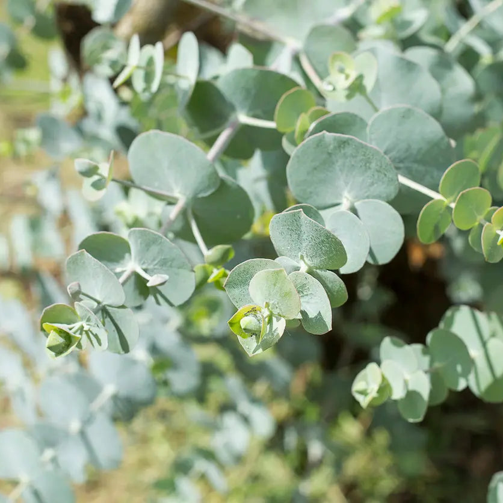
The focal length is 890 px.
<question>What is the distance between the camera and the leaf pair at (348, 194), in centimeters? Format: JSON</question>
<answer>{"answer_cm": 37.1}</answer>
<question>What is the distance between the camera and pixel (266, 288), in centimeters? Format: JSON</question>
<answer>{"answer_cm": 32.3}</answer>
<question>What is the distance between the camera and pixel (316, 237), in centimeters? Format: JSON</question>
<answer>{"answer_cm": 33.0}</answer>
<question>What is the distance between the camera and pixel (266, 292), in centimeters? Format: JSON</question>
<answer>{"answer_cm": 32.4}</answer>
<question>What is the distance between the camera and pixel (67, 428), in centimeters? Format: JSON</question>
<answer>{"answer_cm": 47.9}</answer>
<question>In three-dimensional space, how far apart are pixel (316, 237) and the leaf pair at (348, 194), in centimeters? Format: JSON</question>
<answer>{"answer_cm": 4.9}</answer>
